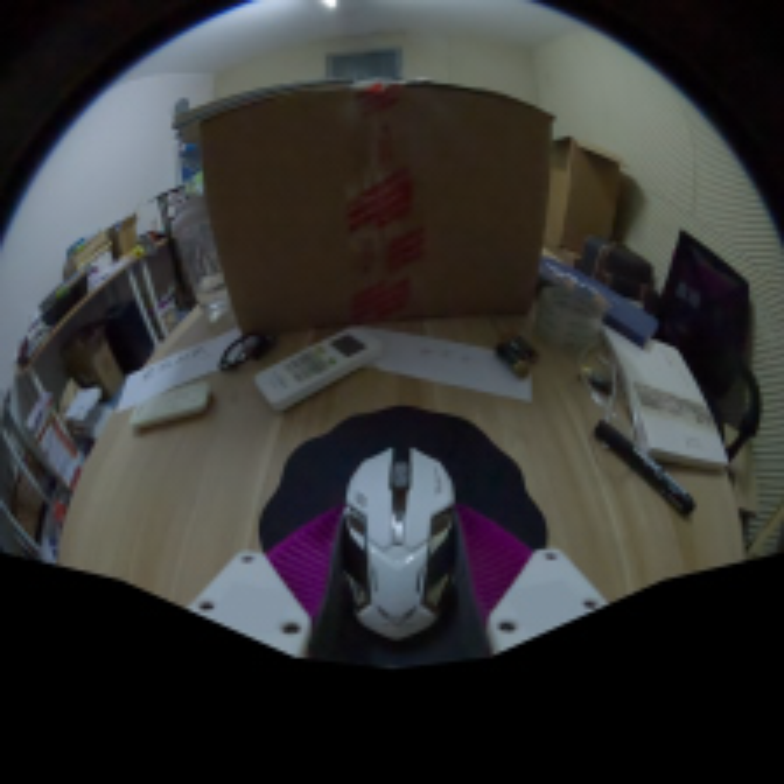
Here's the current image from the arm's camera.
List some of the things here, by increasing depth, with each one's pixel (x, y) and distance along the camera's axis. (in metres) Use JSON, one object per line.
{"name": "black round mat", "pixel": [320, 470], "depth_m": 0.229}
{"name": "white remote control", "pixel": [187, 400], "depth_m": 0.276}
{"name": "cardboard box", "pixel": [334, 204], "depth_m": 0.277}
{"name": "white remote control", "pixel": [334, 358], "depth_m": 0.310}
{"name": "white paper sheet", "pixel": [460, 365], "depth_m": 0.324}
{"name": "clear plastic container", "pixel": [190, 229], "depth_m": 0.335}
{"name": "white paper sheet", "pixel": [197, 362], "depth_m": 0.351}
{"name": "blue box", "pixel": [624, 316], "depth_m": 0.370}
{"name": "cardboard box", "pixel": [582, 201], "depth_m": 1.372}

